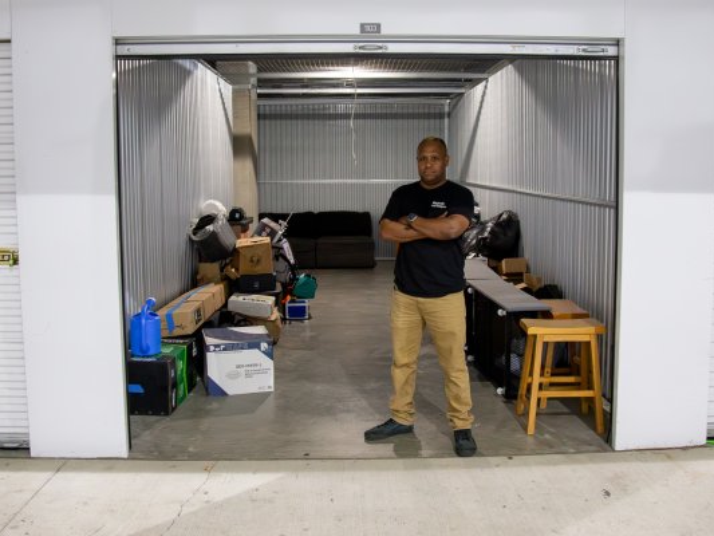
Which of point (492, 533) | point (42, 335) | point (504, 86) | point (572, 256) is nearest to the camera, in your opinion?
point (492, 533)

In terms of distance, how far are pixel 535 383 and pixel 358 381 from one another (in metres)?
1.78

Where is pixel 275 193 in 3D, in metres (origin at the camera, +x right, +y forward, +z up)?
(-1.50, 14.97, 1.37)

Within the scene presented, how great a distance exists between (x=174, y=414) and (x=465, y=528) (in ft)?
8.26

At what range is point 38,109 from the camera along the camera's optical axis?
4.42 meters

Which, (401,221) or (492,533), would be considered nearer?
(492,533)

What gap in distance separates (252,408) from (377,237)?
9488 mm

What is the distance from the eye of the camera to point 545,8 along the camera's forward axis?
14.4ft

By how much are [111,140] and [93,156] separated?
0.13 m

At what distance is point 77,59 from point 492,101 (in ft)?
21.4

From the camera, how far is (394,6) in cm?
434

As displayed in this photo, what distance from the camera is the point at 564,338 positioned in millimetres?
4922

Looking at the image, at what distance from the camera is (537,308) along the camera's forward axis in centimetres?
549

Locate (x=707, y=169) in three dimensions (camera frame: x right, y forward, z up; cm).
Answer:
(199, 457, 56)

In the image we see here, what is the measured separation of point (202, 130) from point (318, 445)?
4.65 metres

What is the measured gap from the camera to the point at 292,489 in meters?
4.19

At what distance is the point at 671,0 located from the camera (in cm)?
445

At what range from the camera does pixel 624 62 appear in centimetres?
445

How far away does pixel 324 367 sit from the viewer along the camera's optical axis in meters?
6.90

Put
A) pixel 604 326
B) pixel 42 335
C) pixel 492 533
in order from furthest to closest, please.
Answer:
pixel 604 326 → pixel 42 335 → pixel 492 533

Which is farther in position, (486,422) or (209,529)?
(486,422)

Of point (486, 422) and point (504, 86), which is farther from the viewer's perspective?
point (504, 86)

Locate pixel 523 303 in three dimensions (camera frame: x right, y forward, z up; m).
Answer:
(1.16, 5.63, -0.25)
